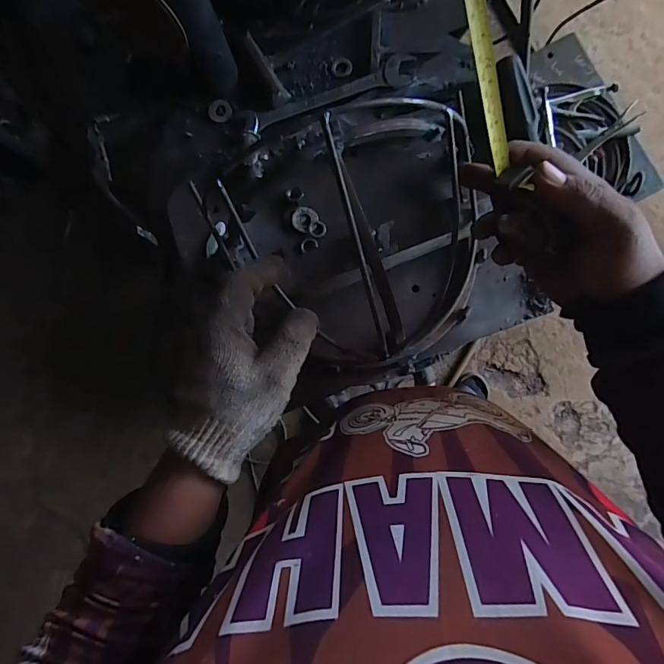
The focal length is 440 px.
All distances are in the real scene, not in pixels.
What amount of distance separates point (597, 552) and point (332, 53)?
1.777 feet

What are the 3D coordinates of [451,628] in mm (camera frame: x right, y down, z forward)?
(47, 116, 170)

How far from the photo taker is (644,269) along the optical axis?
266 millimetres

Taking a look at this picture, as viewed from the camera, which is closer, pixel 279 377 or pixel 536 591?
pixel 536 591

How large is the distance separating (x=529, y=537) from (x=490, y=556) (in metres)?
0.023

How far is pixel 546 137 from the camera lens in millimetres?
723

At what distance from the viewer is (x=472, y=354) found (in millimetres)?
1261

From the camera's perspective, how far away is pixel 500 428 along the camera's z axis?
0.969 feet

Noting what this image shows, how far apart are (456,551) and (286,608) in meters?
0.080

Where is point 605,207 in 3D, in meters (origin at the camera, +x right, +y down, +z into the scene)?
(0.157, -0.072, 0.252)

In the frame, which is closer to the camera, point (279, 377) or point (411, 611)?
point (411, 611)

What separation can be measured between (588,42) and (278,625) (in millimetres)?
1823

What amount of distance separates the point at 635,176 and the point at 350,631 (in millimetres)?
839

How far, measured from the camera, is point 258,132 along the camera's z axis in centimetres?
49.8

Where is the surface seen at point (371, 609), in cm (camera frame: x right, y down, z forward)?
(1.6, 11.5, 18.0)

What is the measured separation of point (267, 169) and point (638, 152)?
2.192 ft

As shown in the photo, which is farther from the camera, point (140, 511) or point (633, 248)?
point (140, 511)

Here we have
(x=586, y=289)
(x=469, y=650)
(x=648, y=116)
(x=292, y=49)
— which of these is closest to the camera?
(x=469, y=650)

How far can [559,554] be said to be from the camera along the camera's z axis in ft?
0.637

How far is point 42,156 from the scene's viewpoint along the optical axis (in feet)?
4.124

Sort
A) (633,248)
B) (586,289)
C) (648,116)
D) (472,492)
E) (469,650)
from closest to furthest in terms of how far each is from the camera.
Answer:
(469,650) < (472,492) < (633,248) < (586,289) < (648,116)

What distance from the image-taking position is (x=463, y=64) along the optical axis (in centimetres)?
48.3

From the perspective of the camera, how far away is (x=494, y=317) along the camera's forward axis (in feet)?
1.436
